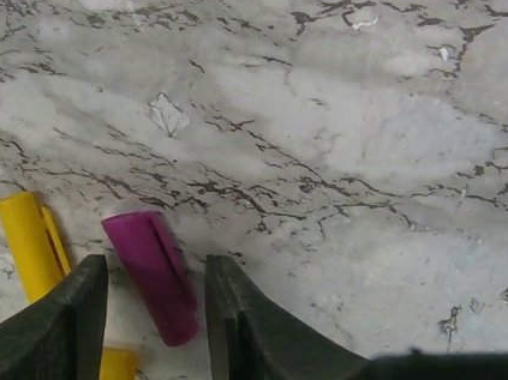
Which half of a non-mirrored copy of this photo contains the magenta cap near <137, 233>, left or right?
left

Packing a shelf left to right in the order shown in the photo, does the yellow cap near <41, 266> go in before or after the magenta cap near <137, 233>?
before

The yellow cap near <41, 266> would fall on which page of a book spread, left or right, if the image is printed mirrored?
right

